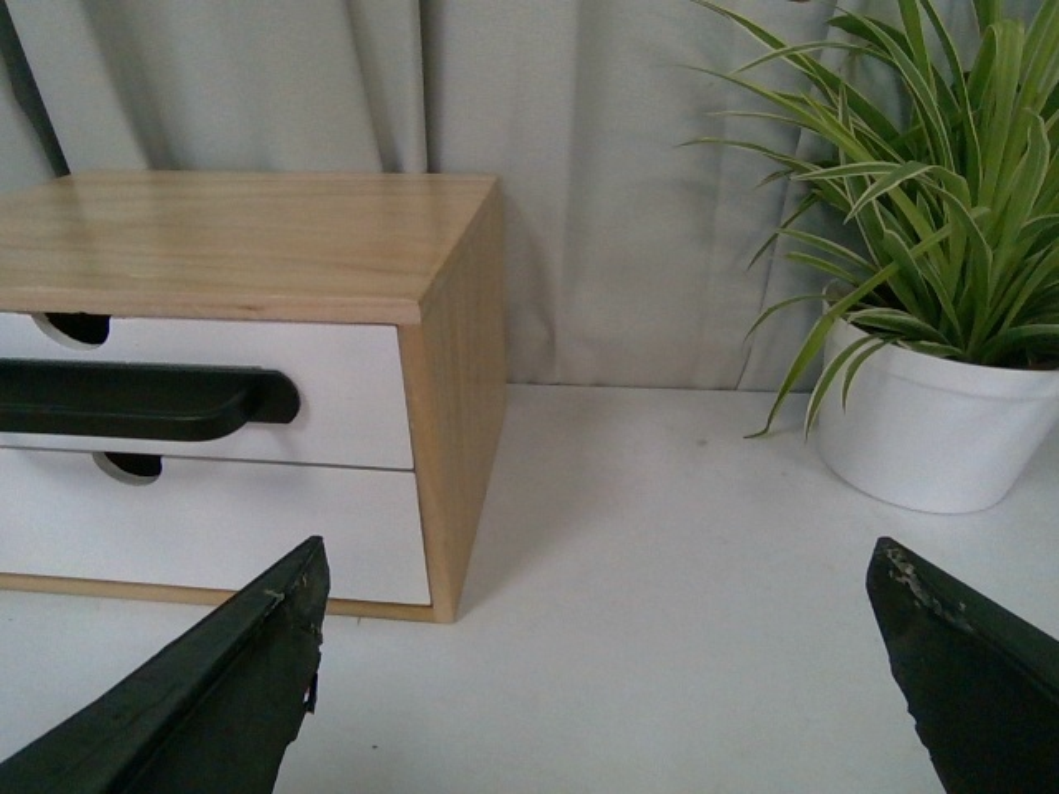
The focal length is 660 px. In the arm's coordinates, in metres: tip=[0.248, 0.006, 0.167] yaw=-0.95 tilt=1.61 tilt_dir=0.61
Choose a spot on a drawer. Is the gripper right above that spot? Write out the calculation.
Drawer: pixel (340, 389)
Spot straight below the gripper: below the image
Offset right in the image ≈ -0.098 m
Offset up in the image ≈ 0.200 m
Image right, in the arm's axes = (cos(yaw), sin(yaw)) = (cos(-0.95), sin(-0.95)) = (0.582, -0.813)
Image up, in the arm's axes = (-sin(yaw), cos(yaw)) = (0.813, 0.582)
Move = offset right × image right + offset up × image up = -0.098 × (0.582, -0.813) + 0.200 × (0.813, 0.582) = (0.106, 0.196) m
Target = tip + move = (0.248, 0.006) + (0.106, 0.196) = (0.354, 0.202) m
Length of the move = √(0.106² + 0.196²) = 0.223 m
Lined up (within 0.02 m)? 0.223 ≥ 0.02, so no
